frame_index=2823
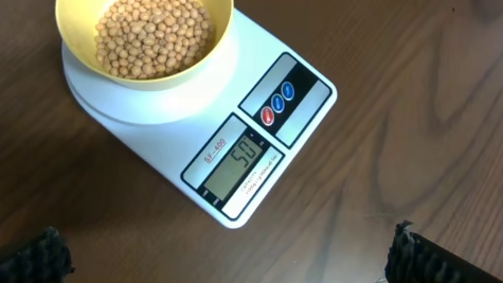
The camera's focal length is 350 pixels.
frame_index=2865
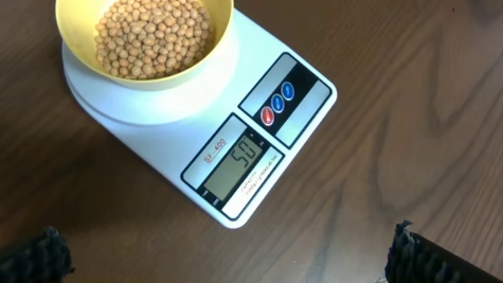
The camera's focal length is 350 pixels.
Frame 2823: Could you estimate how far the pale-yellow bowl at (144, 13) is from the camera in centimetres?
That's 26.0 cm.

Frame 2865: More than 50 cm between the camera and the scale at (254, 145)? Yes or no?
no

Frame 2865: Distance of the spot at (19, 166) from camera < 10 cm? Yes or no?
no

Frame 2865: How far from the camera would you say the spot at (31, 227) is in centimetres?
I'd estimate 25.9 cm.

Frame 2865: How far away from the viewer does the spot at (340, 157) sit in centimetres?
Approximately 30.2 cm.

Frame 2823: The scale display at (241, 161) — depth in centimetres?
Close to 27.3 cm.

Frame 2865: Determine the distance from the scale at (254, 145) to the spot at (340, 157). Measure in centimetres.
It comes to 7.9 cm.

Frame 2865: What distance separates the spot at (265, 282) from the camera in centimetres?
Its depth is about 27.0 cm.

